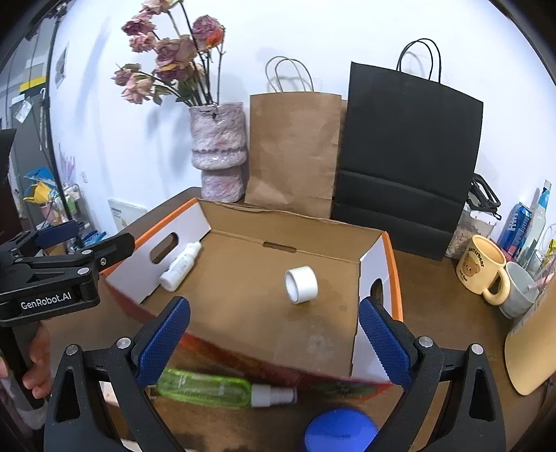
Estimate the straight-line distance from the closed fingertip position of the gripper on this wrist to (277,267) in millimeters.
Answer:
195

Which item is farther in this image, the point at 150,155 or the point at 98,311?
the point at 150,155

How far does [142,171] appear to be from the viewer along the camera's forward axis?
0.706 m

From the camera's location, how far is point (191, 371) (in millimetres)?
182

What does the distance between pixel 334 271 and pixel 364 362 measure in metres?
0.161

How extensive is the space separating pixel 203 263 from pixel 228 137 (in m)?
0.262

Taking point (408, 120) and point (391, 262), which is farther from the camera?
point (408, 120)

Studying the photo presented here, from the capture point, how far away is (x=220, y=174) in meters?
0.457

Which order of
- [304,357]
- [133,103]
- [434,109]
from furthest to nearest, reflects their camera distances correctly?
[133,103], [434,109], [304,357]

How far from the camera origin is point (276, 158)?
1.409ft

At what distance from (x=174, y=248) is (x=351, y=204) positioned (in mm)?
313

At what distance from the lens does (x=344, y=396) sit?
0.495ft

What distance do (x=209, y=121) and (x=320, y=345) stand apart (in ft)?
1.413

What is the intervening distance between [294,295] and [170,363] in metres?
0.176

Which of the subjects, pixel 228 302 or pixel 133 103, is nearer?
pixel 228 302

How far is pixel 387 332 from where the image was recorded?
0.243 ft

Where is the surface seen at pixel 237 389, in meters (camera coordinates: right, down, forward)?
(-0.032, 0.133, 0.148)

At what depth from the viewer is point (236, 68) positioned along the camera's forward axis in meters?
0.396

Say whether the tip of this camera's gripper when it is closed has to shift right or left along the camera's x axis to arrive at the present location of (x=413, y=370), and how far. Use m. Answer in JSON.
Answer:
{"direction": "right", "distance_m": 0.049}

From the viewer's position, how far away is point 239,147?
1.440 ft

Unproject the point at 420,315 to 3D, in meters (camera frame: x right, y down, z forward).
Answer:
(0.208, 0.114, 0.238)

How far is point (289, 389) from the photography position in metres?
0.155

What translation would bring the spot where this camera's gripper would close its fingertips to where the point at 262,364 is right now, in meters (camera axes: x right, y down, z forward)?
(-0.011, 0.062, 0.013)

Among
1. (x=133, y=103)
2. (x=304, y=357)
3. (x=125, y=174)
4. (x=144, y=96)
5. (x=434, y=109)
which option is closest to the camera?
(x=304, y=357)

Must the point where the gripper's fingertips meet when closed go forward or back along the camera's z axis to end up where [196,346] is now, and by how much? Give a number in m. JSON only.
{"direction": "forward", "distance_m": 0.045}

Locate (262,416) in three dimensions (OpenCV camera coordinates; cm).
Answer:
(-1.2, 16.9, 14.7)

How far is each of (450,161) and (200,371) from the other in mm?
465
